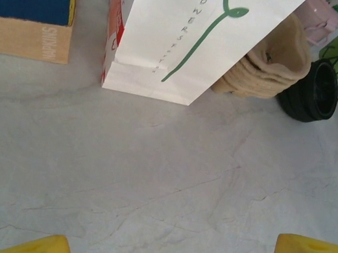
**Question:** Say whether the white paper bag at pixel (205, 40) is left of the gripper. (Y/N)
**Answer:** N

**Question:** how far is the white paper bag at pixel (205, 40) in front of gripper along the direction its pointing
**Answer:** 16.8 cm

